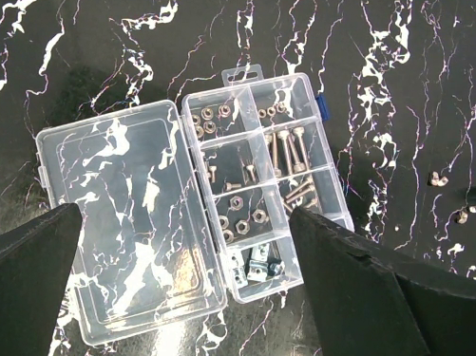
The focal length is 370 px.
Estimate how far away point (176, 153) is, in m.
0.38
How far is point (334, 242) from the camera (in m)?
0.11
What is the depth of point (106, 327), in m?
0.34
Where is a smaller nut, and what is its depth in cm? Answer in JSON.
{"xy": [242, 227], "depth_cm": 37.7}
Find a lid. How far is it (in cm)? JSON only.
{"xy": [147, 268], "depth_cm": 35.7}
